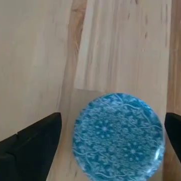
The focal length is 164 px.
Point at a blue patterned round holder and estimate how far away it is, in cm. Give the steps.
Position in the image: (118, 136)
Endpoints: (72, 137), (164, 137)
Size in pixels = 164 − 72 = 92 px
Actual size ≈ 5.6 cm
Distance = focal length × actual size ÷ size in pixels = 164 × 5.6 ÷ 92 = 10.0 cm
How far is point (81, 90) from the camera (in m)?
0.147
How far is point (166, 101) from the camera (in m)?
0.146
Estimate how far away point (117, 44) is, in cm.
15.5
